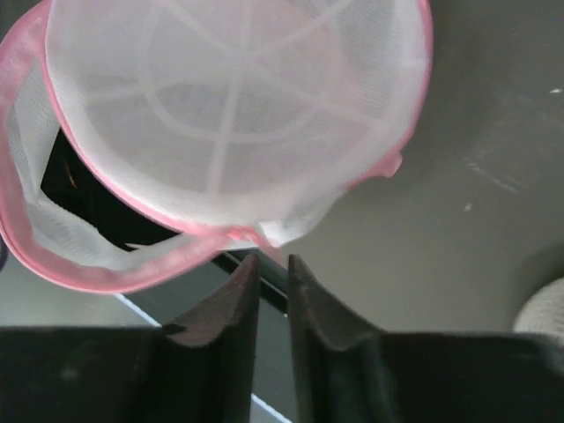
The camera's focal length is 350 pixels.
Tell me the distance from the viewpoint to the surface at 103,337. (in mm) Number only.
33
closer to camera: the surface at 183,291 or the surface at 197,62?
surface at 197,62
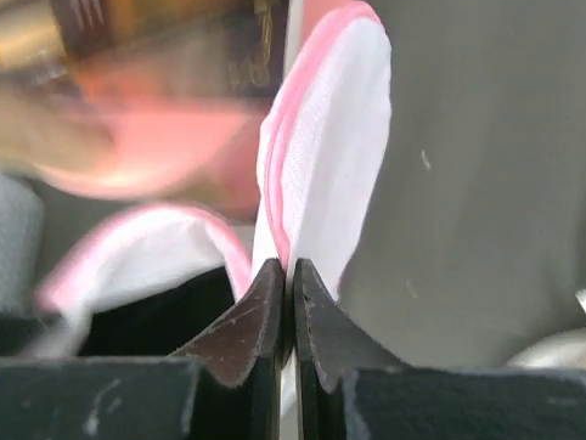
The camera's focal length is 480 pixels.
Tell me the distance from the viewpoint to the surface at 93,65. (in mm) Number only.
214
closer to camera: the surface at 371,62 or the surface at 210,219?
surface at 371,62
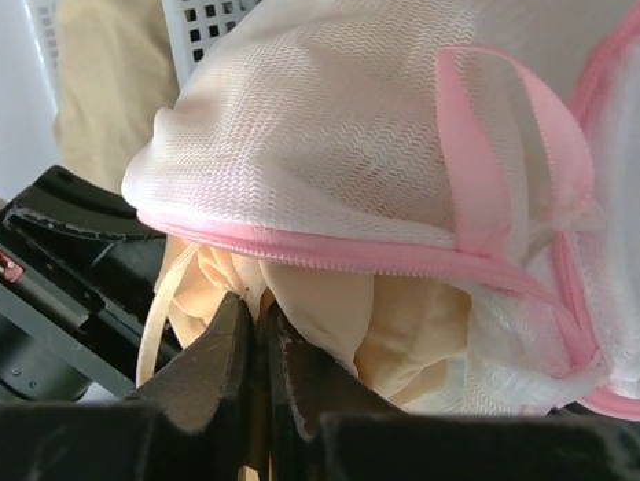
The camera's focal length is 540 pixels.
Tell me the distance from the viewpoint to the surface at 414,219. (in mm) Number only.
113
closer to camera: the surface at 109,386 or the surface at 456,477?
surface at 456,477
